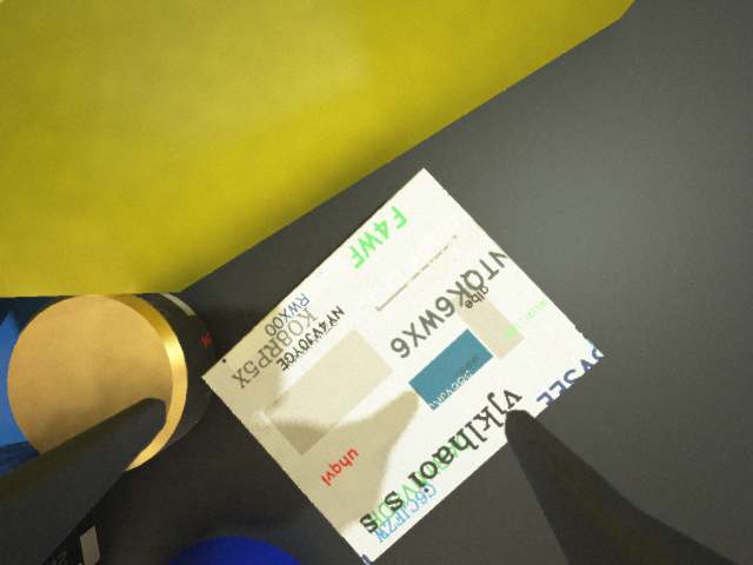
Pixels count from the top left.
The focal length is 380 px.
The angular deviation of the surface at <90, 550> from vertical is 0°.
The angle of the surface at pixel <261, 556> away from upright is 0°.
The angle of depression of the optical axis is 86°.
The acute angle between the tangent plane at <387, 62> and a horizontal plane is 90°.
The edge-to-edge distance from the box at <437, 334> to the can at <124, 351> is 1.1 cm.
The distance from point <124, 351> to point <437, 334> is 13.6 cm.
